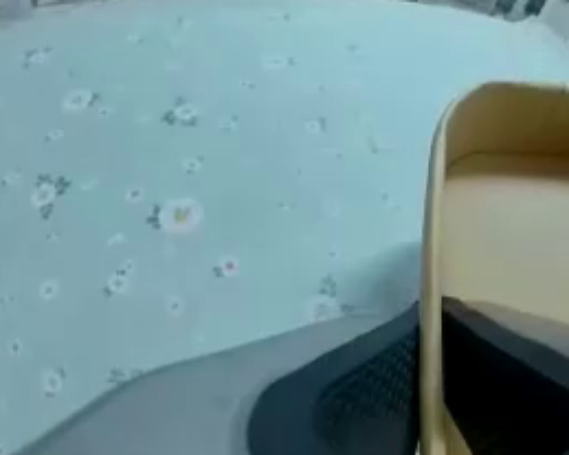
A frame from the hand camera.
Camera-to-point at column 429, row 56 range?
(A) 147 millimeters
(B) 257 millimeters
B
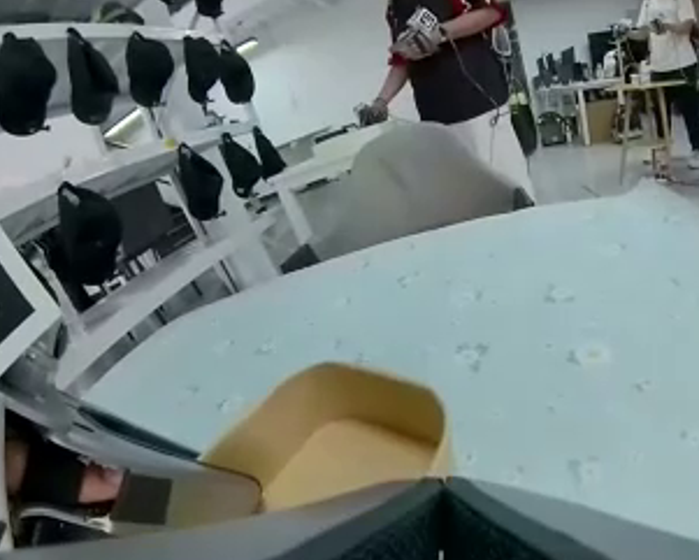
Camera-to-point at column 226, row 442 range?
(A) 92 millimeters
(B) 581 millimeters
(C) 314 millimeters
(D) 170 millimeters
D
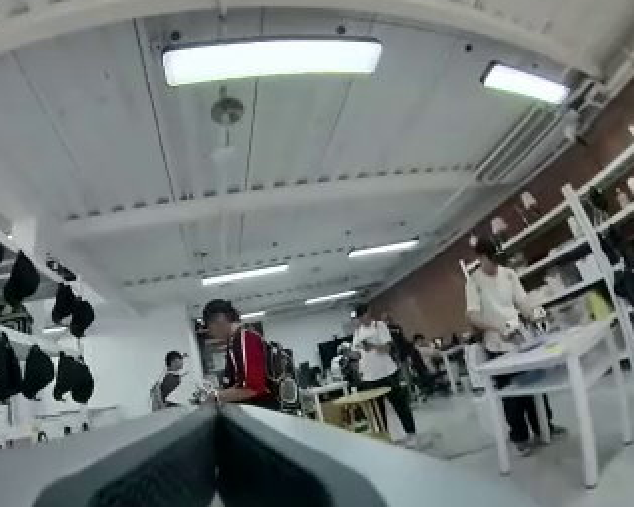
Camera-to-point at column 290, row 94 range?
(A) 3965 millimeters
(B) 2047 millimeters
B
